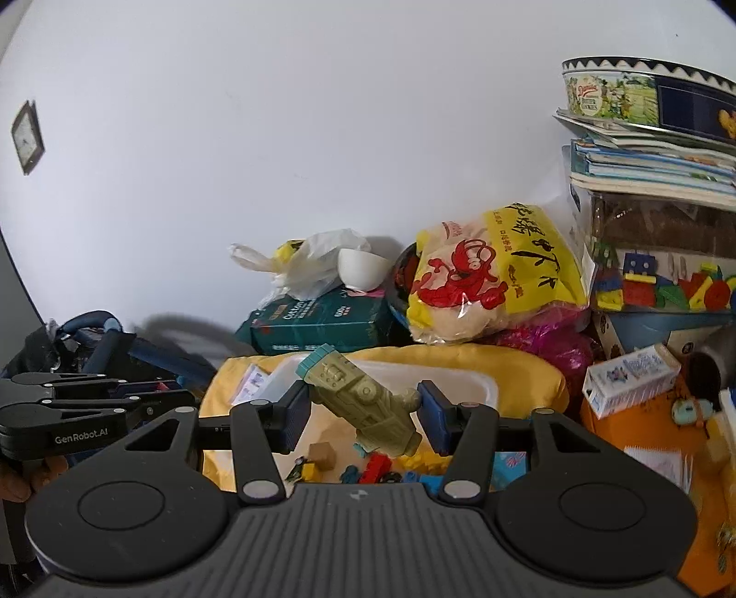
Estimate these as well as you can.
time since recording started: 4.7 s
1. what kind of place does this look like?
it looks like a cluttered corner of a room with a plain white wall behind.
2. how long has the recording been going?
4.7 seconds
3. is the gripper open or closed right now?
closed around an object
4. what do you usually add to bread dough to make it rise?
yeast
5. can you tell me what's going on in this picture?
a black two-jawed gripper is holding an olive-green toy with a teal end above a white bin of colourful toys, with bags, boxes and stacked books around it.
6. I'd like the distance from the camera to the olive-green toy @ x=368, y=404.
5.0 inches
